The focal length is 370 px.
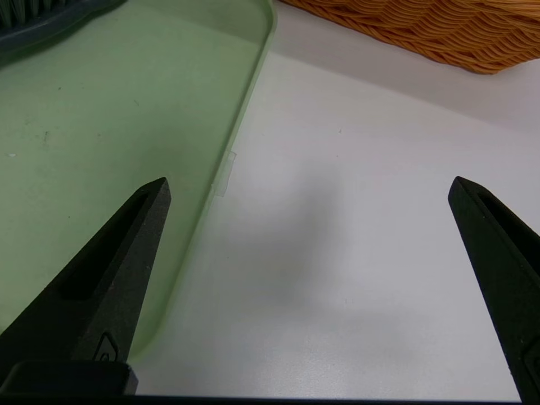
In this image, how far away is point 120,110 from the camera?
0.231m

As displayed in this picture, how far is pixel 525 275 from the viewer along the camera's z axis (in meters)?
0.077

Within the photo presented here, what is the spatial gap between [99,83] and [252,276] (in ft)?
0.514

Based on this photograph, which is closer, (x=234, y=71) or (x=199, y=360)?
(x=199, y=360)

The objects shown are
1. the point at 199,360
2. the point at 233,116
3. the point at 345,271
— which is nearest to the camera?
the point at 199,360

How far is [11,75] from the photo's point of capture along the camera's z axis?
0.229 metres

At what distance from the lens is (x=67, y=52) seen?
23.9 cm

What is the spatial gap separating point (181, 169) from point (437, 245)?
0.170 m

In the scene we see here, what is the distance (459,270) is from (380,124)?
0.110m

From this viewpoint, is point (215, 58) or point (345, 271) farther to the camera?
point (215, 58)

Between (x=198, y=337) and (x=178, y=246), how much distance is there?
0.171 ft

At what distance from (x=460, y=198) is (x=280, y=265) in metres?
0.124

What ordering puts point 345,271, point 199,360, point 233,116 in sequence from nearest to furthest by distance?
1. point 199,360
2. point 345,271
3. point 233,116

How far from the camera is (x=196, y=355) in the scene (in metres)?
0.196

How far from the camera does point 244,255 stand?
0.216 metres

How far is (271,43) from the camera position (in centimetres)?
26.4

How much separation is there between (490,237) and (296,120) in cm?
17.3

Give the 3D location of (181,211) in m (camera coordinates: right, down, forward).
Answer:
(-0.052, 0.006, 0.217)

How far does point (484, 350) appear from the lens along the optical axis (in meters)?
0.216

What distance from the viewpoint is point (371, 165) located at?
0.244 meters

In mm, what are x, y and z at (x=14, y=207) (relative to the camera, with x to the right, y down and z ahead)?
(-143, 3, 206)

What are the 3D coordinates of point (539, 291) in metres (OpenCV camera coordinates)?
(0.055, 0.018, 0.073)

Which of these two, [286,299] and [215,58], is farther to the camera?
[215,58]
